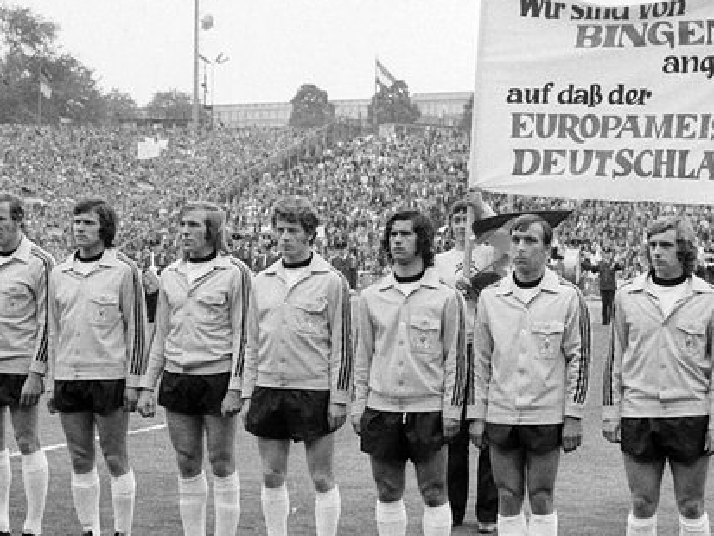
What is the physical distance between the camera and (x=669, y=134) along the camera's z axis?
8.59 m

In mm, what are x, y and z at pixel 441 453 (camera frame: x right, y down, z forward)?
(466, 1023, 7454)

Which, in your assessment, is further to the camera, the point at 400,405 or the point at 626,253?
the point at 626,253

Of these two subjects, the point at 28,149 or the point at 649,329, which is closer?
the point at 649,329

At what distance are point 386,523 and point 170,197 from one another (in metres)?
50.4

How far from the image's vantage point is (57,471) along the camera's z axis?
11533 mm

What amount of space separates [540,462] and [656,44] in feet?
10.2

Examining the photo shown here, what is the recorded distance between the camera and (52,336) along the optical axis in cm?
839

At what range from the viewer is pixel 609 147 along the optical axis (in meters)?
8.71

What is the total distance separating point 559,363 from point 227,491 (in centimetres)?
215

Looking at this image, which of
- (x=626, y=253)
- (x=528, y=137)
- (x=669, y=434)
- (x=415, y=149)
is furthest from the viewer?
(x=415, y=149)

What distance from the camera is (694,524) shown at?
6.89 m

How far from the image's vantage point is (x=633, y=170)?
8.65 metres

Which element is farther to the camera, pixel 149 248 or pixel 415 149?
pixel 415 149

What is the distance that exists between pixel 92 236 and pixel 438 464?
8.45ft

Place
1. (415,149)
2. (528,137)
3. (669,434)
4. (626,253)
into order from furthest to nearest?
(415,149) > (626,253) > (528,137) > (669,434)

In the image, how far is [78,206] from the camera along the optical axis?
8.47 m

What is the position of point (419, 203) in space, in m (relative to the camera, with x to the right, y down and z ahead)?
(2.28, -2.37, 49.78)

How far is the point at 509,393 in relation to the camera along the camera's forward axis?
7126 mm

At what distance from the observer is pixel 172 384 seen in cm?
794

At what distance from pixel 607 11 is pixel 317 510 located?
3801mm

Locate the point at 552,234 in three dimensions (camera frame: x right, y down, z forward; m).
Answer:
(1.05, -0.18, 7.30)

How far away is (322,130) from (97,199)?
54.9 m
